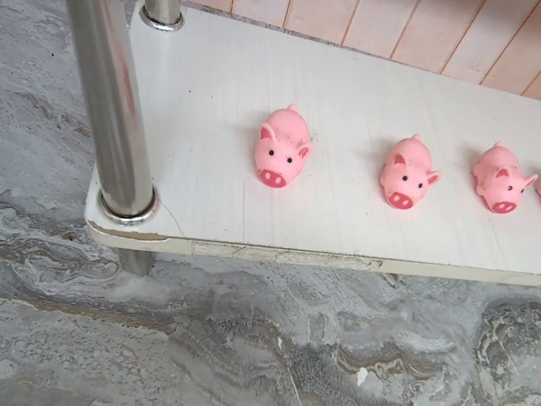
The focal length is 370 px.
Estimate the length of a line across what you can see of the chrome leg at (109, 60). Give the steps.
Real size ~ 1.7 cm
Edges: (78, 66), (131, 57)
Size in pixels = sqrt((131 - 78)**2 + (66 - 57)**2) = 54 px
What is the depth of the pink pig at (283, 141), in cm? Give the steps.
Real size ~ 4.5 cm
Edges: (264, 183), (298, 113)
Size in pixels = sqrt((298 - 264)**2 + (183 - 113)**2) = 78 px
Distance = focal length * real size / size in pixels = 370 * 4.5 / 78 = 21.3 cm
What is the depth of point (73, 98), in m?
0.299
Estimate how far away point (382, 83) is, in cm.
31.2
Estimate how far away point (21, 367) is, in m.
0.204
